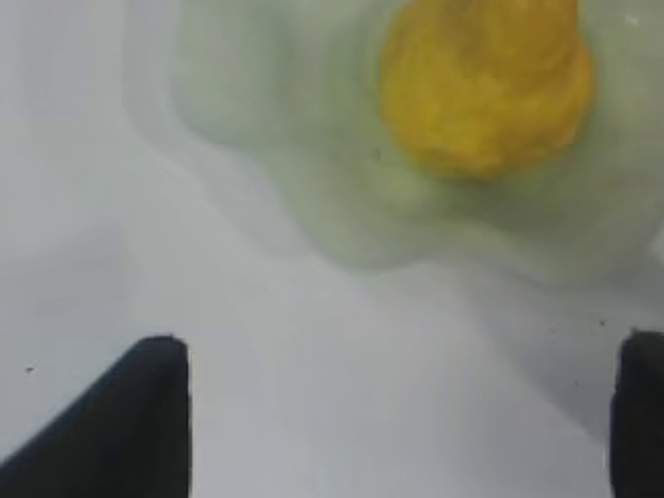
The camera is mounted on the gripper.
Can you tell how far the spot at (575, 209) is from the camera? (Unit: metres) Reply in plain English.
The distance from the camera to the spot at (575, 209) is 0.341 metres.
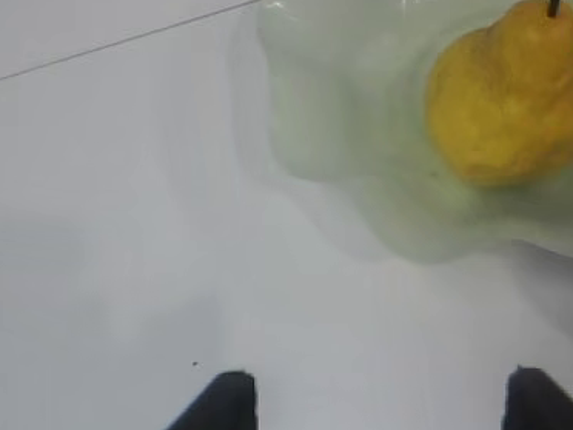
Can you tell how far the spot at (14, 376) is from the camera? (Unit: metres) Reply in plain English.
The distance from the camera to the spot at (14, 376) is 0.378 metres.
